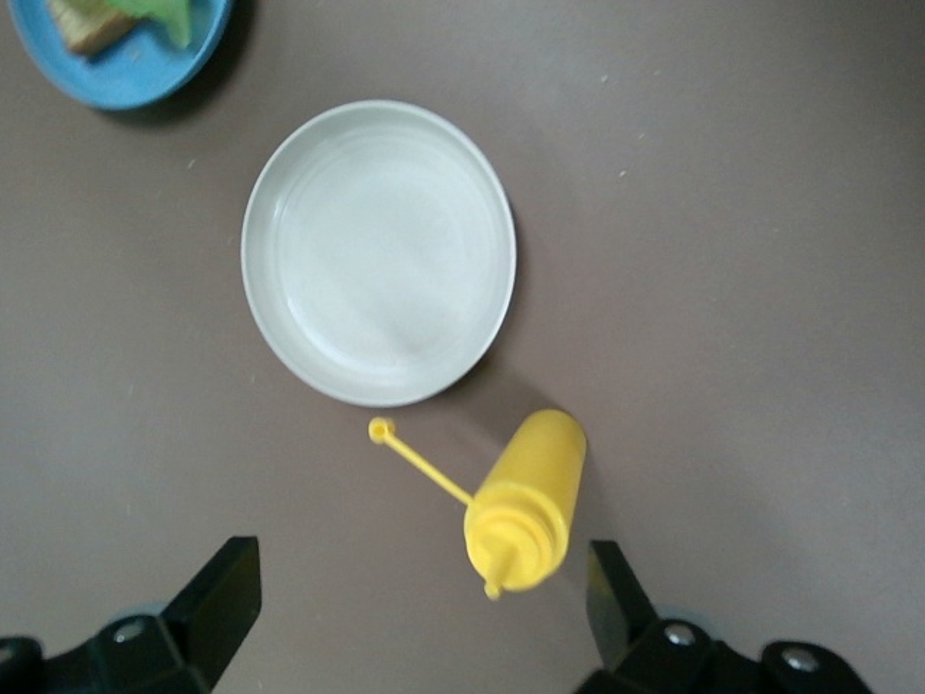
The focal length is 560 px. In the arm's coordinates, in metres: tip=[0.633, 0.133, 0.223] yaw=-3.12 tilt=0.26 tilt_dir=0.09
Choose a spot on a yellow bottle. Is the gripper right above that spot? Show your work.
Yellow bottle: pixel (522, 509)
Where the gripper would land: (533, 394)
Offset right in the picture ≈ 0.015 m
Offset up in the picture ≈ -0.019 m
Picture right, in the arm's axes = (cos(yaw), sin(yaw)) = (cos(-3.12), sin(-3.12)) = (-1.000, -0.022)
Picture up, in the arm's axes = (-sin(yaw), cos(yaw)) = (0.022, -1.000)
Move = offset right × picture right + offset up × picture up = 0.015 × (-1.000, -0.022) + (-0.019) × (0.022, -1.000) = (-0.015, 0.019) m
New position = tip + move = (0.633, 0.133) + (-0.015, 0.019) = (0.618, 0.152) m
Length of the move = √((-0.015)² + 0.019²) = 0.024 m
Lined up (within 0.02 m)? 0.024 ≥ 0.02, so no
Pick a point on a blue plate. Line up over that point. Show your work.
Blue plate: pixel (142, 68)
Where the gripper would land: (533, 394)
Offset right in the picture ≈ -0.294 m
Offset up in the picture ≈ 0.236 m
Picture right, in the arm's axes = (cos(yaw), sin(yaw)) = (cos(-3.12), sin(-3.12)) = (-1.000, -0.022)
Picture up, in the arm's axes = (-sin(yaw), cos(yaw)) = (0.022, -1.000)
Move = offset right × picture right + offset up × picture up = -0.294 × (-1.000, -0.022) + 0.236 × (0.022, -1.000) = (0.299, -0.230) m
New position = tip + move = (0.633, 0.133) + (0.299, -0.230) = (0.932, -0.097) m
Length of the move = √(0.299² + (-0.230)²) = 0.377 m
Lined up already (within 0.02 m)? 0.377 ≥ 0.02, so no
